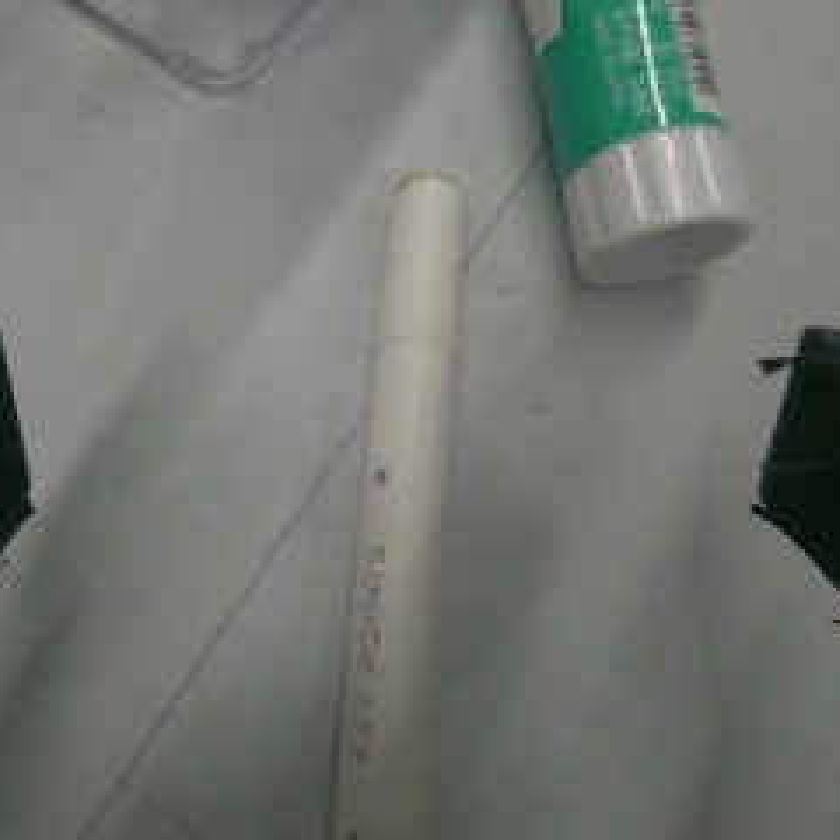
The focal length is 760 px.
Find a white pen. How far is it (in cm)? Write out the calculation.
Location: (397, 526)
Opposite edges: (362, 505), (443, 511)
Size in the image = sqrt((443 - 362)^2 + (511 - 505)^2) = 81 px
True size: about 1.2 cm
Depth = focal length * true size / size in the image = 760 * 1.2 / 81 = 11.3 cm
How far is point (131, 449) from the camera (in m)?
0.116
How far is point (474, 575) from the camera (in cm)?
11.4
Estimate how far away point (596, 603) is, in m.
0.115
